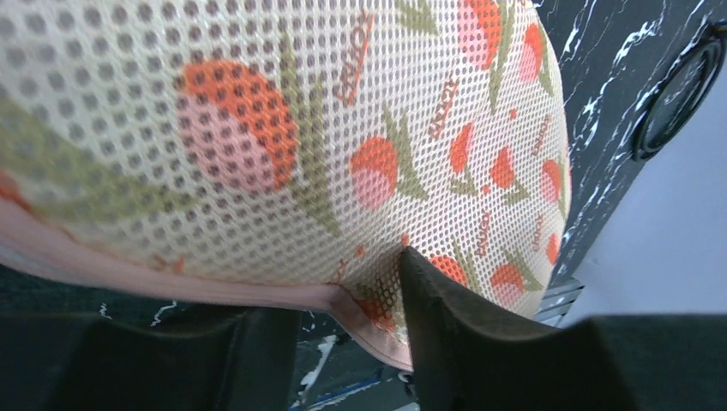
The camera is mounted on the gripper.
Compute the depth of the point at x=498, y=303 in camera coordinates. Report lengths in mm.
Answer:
185 mm
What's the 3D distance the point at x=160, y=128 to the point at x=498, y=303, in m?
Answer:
0.170 m
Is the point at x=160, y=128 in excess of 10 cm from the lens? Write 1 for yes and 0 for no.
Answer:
0
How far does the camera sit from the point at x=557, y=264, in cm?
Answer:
48.1 cm
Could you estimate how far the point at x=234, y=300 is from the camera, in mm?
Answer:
87 mm
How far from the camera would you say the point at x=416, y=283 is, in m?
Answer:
0.111 m
